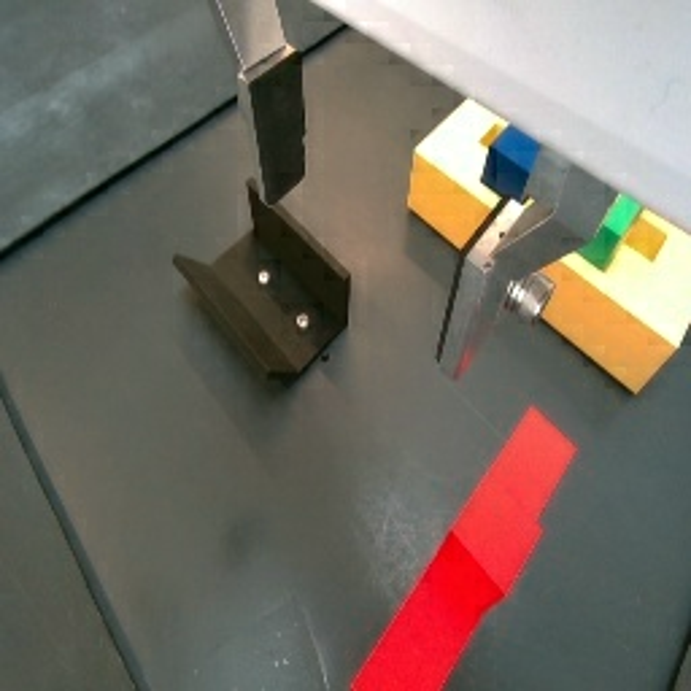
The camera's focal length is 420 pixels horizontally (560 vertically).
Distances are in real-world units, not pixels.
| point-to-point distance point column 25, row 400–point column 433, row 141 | 37.6 centimeters |
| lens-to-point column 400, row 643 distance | 20.0 centimeters |
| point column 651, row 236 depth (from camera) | 33.8 centimeters |
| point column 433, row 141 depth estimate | 37.8 centimeters |
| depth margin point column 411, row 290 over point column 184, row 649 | 11.9 centimeters |
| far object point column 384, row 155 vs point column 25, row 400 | point column 384, row 155 |
